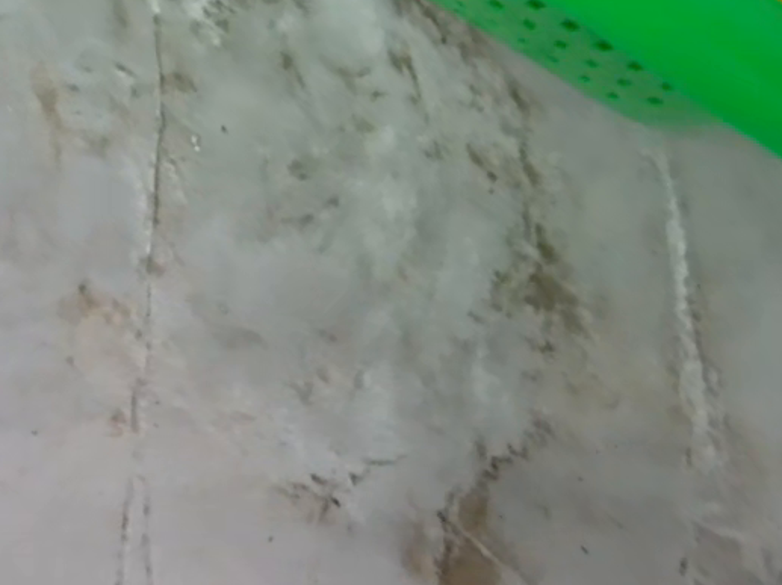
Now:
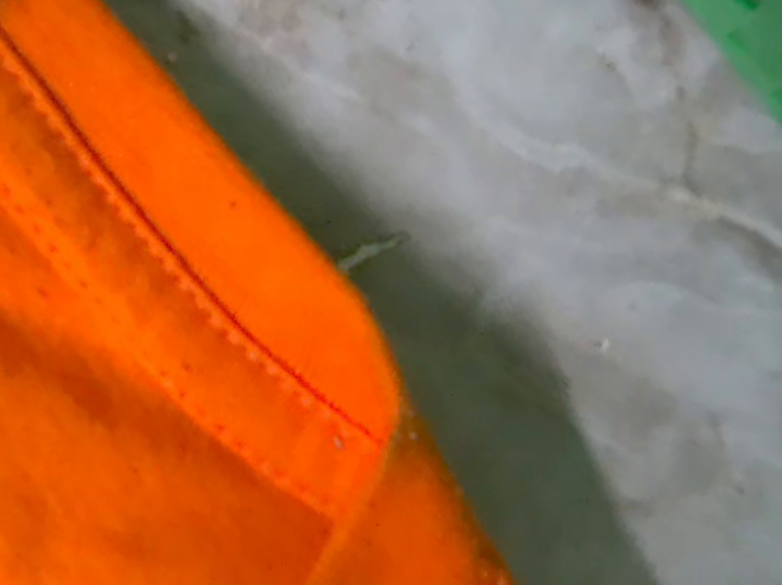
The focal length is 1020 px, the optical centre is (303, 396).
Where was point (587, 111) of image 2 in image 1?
out of view
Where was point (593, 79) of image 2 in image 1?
out of view
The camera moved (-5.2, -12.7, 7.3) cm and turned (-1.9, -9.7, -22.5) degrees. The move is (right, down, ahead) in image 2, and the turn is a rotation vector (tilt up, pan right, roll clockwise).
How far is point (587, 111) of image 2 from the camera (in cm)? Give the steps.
Match in image 1: out of view, so can't triangulate
Depth by eye ≈ 12.8 cm
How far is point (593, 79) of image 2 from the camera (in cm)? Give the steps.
Match in image 1: out of view, so can't triangulate
Depth by eye ≈ 12.8 cm
